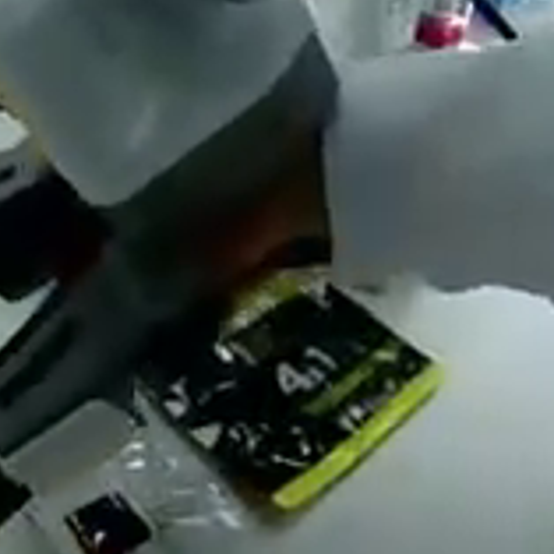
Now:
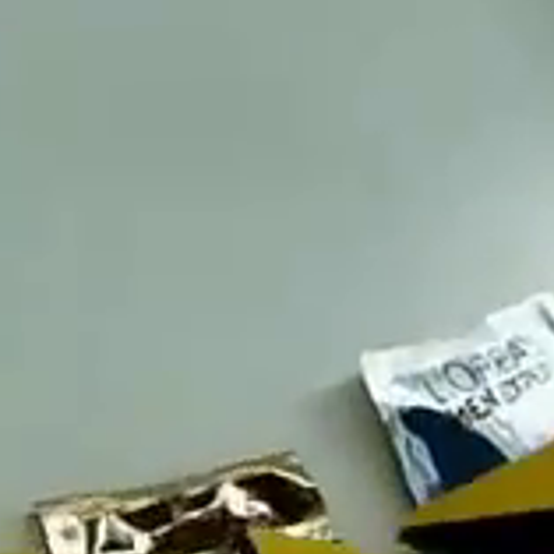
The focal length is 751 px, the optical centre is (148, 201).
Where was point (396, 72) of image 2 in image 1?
hidden
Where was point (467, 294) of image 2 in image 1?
hidden
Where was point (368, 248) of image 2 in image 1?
hidden
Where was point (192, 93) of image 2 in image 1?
out of view
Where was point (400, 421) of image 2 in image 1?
hidden
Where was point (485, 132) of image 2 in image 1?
hidden
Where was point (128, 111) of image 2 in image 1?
out of view
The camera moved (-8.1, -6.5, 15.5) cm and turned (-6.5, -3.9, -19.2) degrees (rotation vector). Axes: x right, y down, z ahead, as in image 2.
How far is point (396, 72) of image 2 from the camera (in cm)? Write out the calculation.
Match in image 1: hidden, so can't triangulate
Depth: about 32.9 cm
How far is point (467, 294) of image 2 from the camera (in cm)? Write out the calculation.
Match in image 1: hidden, so can't triangulate
Depth: about 23.2 cm
